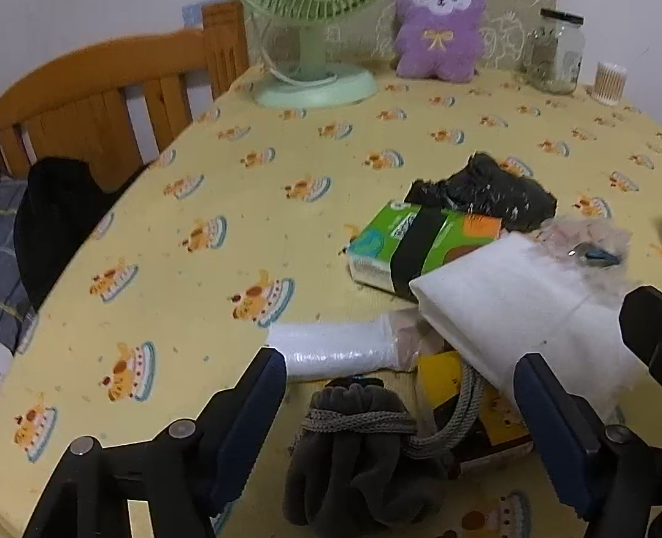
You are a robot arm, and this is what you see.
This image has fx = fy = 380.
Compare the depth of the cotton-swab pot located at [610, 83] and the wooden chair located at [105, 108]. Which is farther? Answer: the wooden chair
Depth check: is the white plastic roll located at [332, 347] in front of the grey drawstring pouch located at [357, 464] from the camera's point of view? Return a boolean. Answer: false
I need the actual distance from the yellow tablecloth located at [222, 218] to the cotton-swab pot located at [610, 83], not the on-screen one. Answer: 60.7 cm
